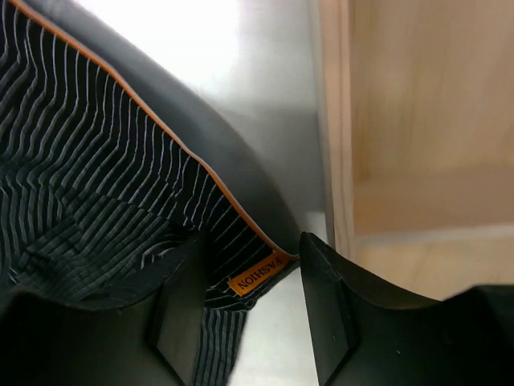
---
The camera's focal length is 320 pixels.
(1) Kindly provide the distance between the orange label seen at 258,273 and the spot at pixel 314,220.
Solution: 4.1 centimetres
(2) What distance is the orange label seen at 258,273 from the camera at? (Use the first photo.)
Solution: 15.4 centimetres
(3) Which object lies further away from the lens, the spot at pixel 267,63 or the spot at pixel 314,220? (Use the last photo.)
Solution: the spot at pixel 314,220
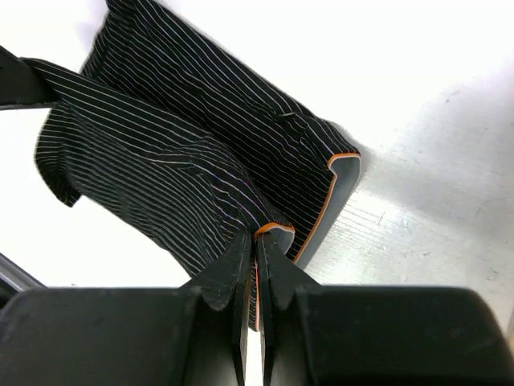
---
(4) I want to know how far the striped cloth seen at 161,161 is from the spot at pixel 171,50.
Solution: 8.4 centimetres
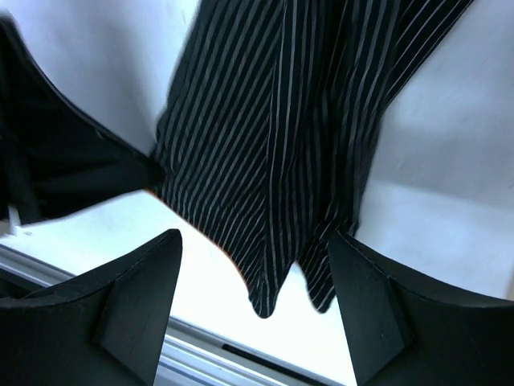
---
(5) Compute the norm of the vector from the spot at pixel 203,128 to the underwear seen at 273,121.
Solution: 4.8 centimetres
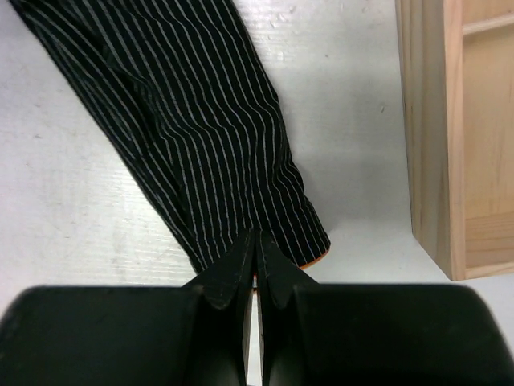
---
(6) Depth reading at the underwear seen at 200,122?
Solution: 17.7 centimetres
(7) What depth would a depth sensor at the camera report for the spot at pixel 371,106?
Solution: 17.6 centimetres
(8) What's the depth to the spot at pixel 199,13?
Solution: 16.2 centimetres
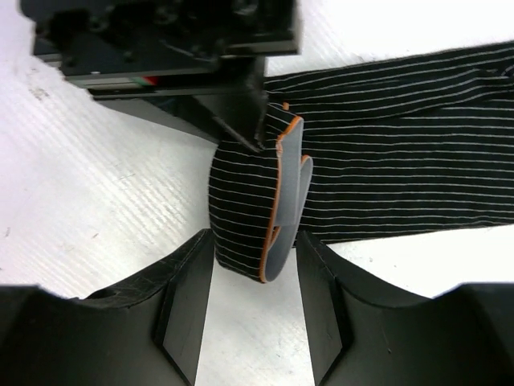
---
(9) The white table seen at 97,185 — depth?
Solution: 18.1 centimetres
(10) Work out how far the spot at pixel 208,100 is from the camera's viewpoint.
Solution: 10.2 centimetres
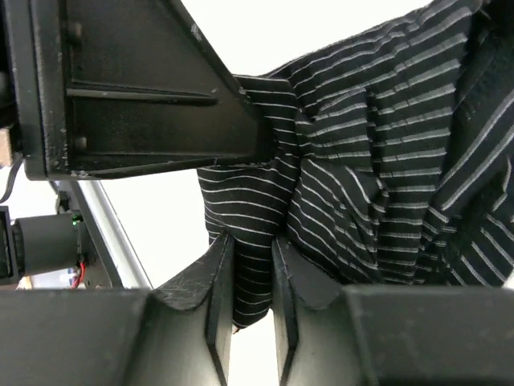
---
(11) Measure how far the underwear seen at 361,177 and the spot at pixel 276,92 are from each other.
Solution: 4.7 centimetres
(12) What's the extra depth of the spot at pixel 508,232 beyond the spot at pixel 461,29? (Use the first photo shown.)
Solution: 3.9 centimetres
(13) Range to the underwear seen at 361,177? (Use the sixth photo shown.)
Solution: 9.8 centimetres
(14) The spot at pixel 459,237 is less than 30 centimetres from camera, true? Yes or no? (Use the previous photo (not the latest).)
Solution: yes
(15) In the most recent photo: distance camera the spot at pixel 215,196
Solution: 13.1 centimetres
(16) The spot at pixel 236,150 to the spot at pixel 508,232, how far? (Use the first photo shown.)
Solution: 14.2 centimetres
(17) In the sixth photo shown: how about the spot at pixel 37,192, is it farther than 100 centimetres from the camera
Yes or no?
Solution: no
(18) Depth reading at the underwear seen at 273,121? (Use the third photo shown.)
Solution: 16.6 centimetres
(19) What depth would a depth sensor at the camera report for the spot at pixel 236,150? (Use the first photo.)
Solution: 15.1 centimetres
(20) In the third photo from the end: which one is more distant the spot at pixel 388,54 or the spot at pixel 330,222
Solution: the spot at pixel 330,222
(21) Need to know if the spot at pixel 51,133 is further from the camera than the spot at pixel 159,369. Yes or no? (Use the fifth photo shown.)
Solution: yes
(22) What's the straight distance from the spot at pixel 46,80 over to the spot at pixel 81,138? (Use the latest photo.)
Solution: 1.7 centimetres
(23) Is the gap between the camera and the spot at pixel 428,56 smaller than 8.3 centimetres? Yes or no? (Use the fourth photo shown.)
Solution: no
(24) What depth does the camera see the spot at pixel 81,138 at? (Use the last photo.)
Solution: 8.7 centimetres
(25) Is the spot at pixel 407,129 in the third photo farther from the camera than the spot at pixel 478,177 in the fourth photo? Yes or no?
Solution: no
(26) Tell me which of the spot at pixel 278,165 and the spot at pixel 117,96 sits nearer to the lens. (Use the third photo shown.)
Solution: the spot at pixel 278,165
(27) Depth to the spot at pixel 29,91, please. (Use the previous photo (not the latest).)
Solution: 17.0 centimetres
